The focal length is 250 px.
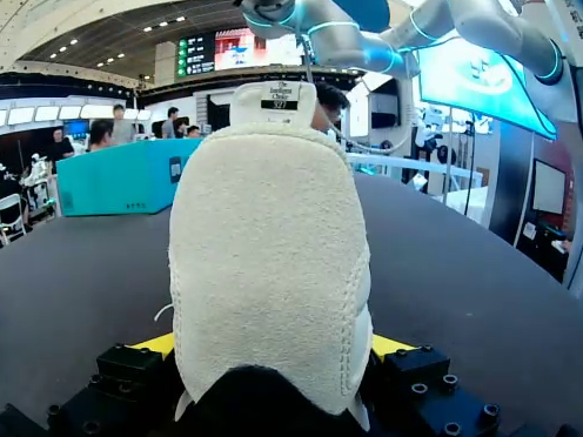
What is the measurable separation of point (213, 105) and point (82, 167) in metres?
6.88

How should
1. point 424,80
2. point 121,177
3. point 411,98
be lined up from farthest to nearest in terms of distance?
point 411,98 > point 424,80 > point 121,177

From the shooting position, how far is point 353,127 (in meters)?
5.74

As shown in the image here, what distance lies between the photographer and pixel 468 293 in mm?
192

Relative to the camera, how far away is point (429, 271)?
0.770ft

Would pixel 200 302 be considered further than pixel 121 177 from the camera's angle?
No

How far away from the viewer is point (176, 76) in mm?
5559

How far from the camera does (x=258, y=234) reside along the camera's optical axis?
2.62 inches

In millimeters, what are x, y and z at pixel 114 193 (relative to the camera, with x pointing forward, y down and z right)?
(401, -58, -348)

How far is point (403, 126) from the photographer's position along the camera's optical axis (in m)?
4.83

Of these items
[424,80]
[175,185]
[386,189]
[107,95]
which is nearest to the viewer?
[175,185]

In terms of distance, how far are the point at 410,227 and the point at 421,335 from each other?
0.26 m

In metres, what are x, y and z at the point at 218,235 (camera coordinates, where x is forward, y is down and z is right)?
(0.067, 0.005, -0.020)

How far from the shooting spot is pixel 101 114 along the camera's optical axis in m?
5.14

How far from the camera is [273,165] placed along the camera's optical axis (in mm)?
66

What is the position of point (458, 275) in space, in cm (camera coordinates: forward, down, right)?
(22.5, 5.8, 18.7)

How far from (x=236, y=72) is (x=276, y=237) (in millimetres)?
7261

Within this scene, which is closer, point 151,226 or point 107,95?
point 151,226

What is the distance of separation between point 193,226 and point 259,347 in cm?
4.0

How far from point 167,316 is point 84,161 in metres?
0.45

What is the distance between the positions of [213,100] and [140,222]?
22.996ft

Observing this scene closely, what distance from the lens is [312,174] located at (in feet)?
0.22

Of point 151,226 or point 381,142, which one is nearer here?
point 151,226
